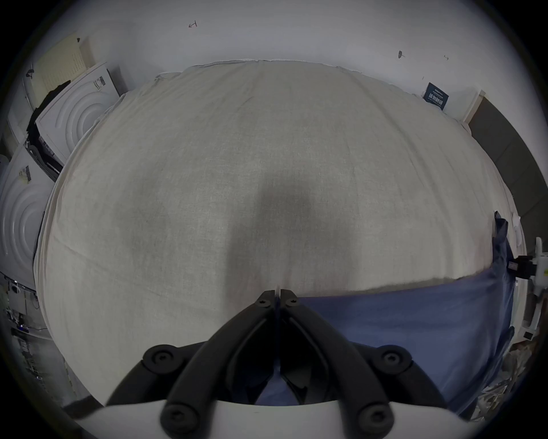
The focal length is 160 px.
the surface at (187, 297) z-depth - 11.1 cm
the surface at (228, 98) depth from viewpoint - 23.8 cm
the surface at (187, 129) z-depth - 19.8 cm
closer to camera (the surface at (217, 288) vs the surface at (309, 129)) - the surface at (217, 288)
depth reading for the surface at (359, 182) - 15.3 cm
